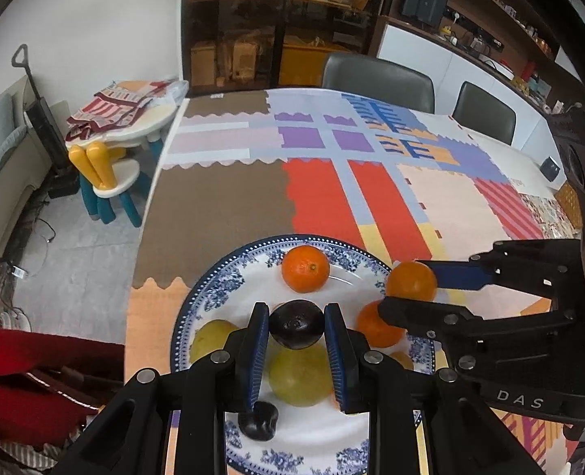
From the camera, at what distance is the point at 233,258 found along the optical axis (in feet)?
0.702

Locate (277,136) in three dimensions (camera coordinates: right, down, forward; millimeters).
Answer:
(-24, -157, 367)

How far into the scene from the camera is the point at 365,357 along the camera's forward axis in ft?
0.249

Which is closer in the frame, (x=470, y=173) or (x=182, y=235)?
(x=182, y=235)

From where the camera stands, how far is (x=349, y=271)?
0.228 m

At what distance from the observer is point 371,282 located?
22.2 cm

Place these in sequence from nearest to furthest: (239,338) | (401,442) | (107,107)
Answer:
1. (401,442)
2. (239,338)
3. (107,107)

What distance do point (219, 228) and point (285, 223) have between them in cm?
6.9

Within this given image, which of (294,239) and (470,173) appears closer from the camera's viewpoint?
(294,239)

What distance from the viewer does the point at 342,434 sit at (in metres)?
0.143

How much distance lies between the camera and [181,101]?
91.0 cm

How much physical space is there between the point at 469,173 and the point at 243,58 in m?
1.069

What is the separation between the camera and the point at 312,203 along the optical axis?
28.6 cm

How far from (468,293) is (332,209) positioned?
19.4cm

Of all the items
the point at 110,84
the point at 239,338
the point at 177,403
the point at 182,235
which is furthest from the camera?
the point at 110,84

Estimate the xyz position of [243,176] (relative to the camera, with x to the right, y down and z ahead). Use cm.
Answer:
(-6.1, -7.6, 30.1)

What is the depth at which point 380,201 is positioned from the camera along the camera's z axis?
0.304 m

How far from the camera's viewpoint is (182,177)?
0.289 metres

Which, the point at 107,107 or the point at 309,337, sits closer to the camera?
the point at 309,337

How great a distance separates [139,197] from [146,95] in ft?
1.796

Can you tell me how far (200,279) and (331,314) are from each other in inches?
5.08

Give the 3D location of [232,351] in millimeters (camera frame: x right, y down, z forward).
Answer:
(-22, 41, 83)

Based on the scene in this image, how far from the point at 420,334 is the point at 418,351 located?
103 millimetres
